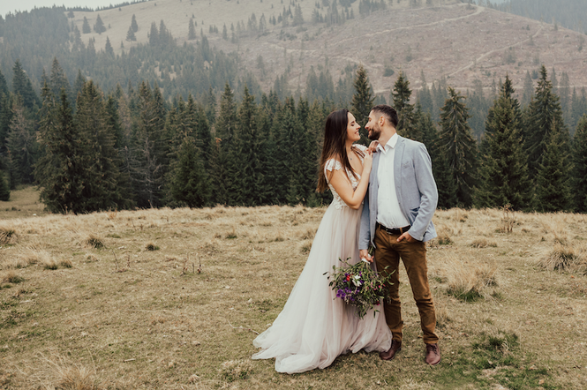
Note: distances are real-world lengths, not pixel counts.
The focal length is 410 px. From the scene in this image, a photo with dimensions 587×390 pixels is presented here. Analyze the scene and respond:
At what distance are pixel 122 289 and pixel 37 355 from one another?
2.44m

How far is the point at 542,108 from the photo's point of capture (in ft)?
134

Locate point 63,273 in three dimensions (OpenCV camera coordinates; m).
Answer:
(-4.72, 1.57, 9.41)

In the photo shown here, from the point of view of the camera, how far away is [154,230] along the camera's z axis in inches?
541

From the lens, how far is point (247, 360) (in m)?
5.71

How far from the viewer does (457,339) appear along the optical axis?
19.6 ft

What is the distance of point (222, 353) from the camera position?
593 centimetres

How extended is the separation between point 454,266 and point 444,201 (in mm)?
34740

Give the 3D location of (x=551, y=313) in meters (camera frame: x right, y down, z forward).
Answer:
(4.19, 1.92, 6.51)

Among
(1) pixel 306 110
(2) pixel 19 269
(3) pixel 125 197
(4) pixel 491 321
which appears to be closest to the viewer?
(4) pixel 491 321

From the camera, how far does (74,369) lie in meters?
5.17

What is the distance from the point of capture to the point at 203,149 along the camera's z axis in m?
56.1

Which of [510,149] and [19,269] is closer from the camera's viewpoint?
[19,269]

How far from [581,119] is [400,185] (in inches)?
1819

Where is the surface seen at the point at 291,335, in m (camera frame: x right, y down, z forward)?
(0.01, 1.85, 5.75)

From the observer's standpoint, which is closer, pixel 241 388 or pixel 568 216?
pixel 241 388

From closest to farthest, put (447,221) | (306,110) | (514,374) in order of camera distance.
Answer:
(514,374)
(447,221)
(306,110)

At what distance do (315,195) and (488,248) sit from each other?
3865cm

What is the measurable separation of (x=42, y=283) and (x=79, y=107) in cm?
4751

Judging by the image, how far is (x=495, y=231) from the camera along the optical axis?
12.7 m

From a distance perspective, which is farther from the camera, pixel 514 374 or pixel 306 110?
pixel 306 110

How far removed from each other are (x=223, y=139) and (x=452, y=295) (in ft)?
176

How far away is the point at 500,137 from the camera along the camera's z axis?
33875mm
